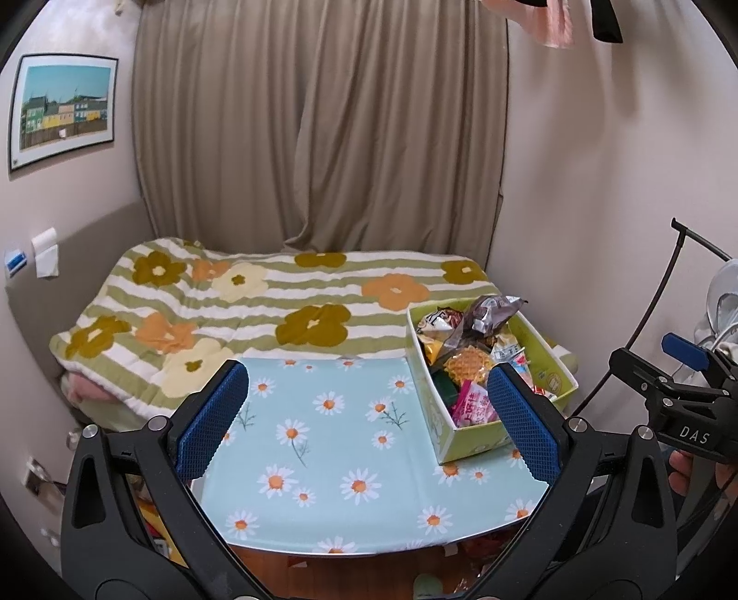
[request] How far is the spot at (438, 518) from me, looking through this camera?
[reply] 30.8 centimeters.
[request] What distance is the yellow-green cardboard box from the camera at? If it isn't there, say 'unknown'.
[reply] 36.2 centimeters.
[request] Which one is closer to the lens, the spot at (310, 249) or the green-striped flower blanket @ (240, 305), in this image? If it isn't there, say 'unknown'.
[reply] The green-striped flower blanket @ (240, 305).
